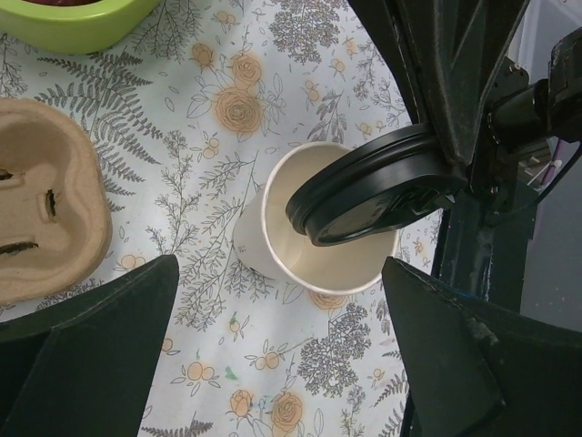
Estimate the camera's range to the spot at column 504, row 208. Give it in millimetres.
408 millimetres
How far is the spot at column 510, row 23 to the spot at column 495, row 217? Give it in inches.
12.1 inches
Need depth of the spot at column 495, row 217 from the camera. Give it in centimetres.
40.1 centimetres
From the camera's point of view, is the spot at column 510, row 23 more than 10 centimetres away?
yes
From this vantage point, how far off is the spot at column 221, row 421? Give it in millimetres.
266 millimetres
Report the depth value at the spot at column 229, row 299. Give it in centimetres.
28.2 centimetres
